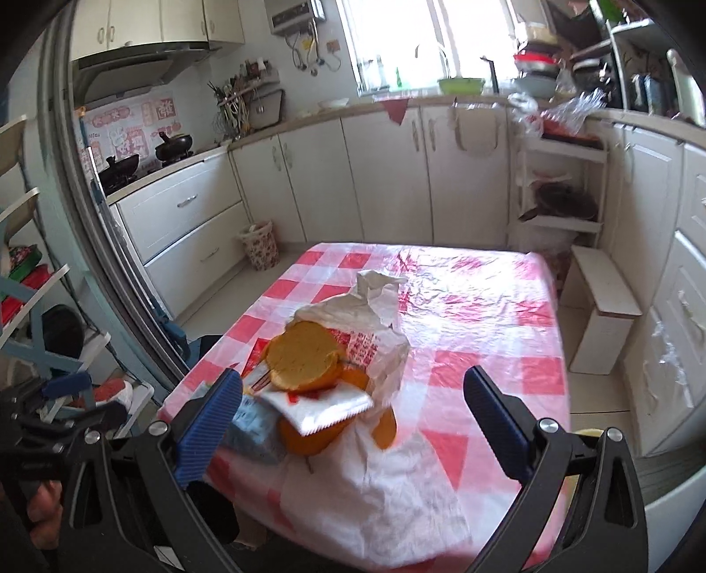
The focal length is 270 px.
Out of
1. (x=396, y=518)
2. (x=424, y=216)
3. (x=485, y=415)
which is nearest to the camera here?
(x=485, y=415)

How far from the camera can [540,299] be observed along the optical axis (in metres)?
0.346

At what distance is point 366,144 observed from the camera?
1.106 m

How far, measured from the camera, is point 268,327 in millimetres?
421

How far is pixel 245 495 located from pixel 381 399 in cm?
18.7

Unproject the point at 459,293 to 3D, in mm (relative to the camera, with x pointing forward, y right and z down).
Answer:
(402, 165, -2)

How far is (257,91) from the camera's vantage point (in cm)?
145.2

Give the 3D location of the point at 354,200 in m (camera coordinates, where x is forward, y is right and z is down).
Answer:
(1.306, 0.006, -0.475)

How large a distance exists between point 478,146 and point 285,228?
3.789ft

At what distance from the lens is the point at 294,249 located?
1640 millimetres

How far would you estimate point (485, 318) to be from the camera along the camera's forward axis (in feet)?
1.142

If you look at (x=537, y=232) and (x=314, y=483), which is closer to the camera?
(x=314, y=483)

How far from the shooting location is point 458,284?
16.54 inches

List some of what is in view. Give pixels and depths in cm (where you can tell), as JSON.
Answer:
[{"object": "carton", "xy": [256, 423], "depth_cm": 22.5}, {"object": "peel", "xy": [305, 357], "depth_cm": 25.9}, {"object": "white step stool", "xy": [605, 318]}]

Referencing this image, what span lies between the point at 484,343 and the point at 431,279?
0.165 meters

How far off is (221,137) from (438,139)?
165.0 cm

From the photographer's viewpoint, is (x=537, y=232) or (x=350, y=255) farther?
(x=537, y=232)

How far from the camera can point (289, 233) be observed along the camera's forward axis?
1.576 m
